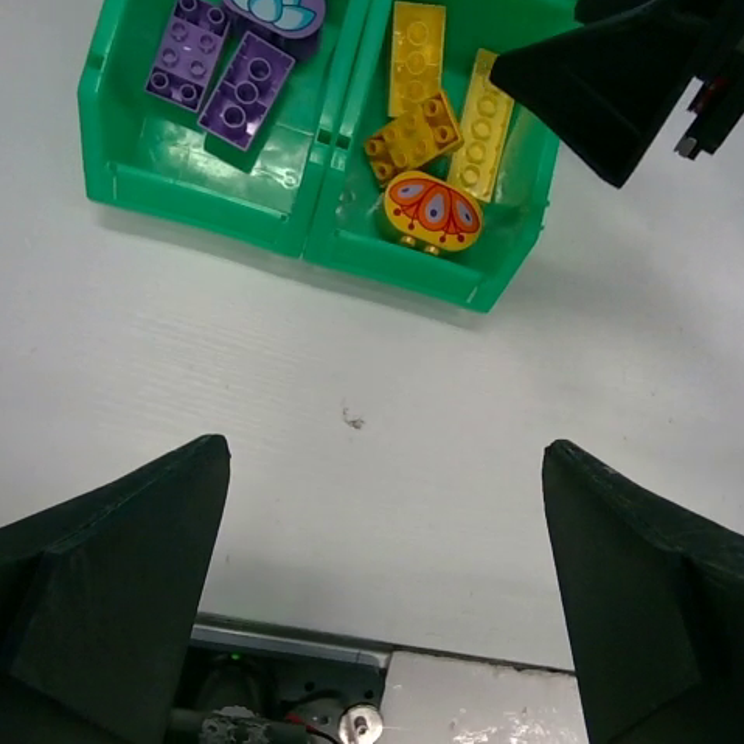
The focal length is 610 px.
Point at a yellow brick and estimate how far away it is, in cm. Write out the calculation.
Location: (426, 134)
Edges: (369, 161), (453, 117)
Span in the image = sqrt((453 - 369)**2 + (161 - 117)**2) = 95 px
Real span ~ 5.8 cm
Depth = focal length * real span / span in the image = 610 * 5.8 / 95 = 37.2 cm
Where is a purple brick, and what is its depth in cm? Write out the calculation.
Location: (184, 67)
Edges: (162, 42), (216, 62)
Span in the image = sqrt((216 - 162)**2 + (62 - 42)**2) = 58 px
Real span ~ 3.1 cm
Depth = focal length * real span / span in the image = 610 * 3.1 / 58 = 32.6 cm
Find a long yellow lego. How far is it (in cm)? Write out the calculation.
Location: (415, 67)
Edges: (392, 59), (442, 62)
Span in the image = sqrt((442 - 392)**2 + (62 - 59)**2) = 50 px
Real span ~ 3.0 cm
Depth = focal length * real span / span in the image = 610 * 3.0 / 50 = 36.6 cm
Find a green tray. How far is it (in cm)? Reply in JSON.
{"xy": [156, 131], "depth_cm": 35.8}
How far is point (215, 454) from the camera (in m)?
0.140
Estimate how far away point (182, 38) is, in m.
0.340
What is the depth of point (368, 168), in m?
0.381
